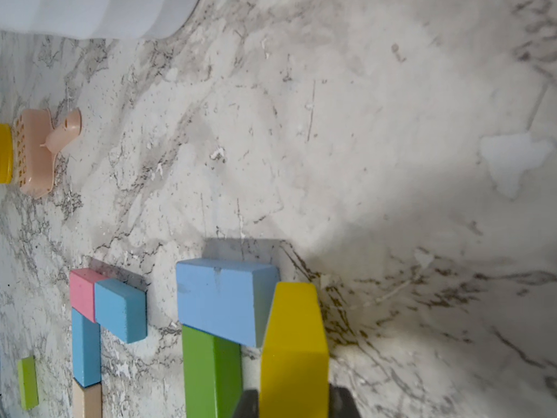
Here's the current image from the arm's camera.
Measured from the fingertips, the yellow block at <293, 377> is 18 millimeters away.
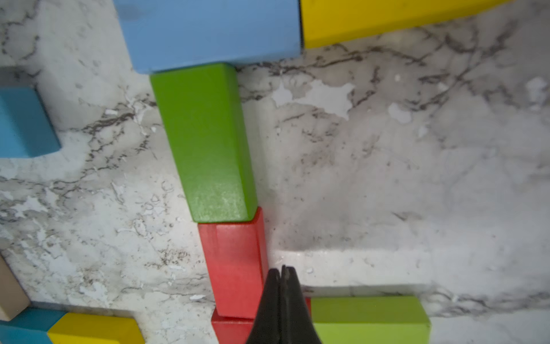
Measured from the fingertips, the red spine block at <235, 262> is 23 millimeters away.
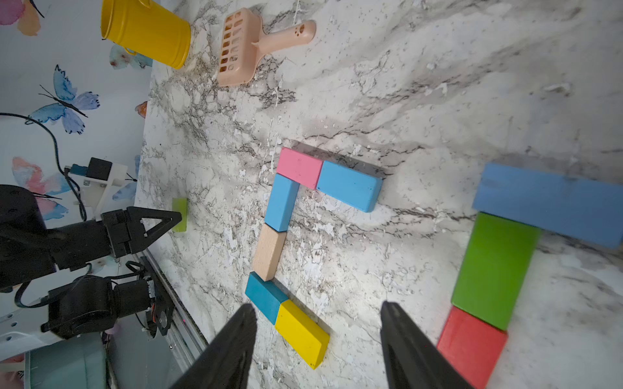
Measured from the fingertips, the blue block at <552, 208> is 139 millimeters away.
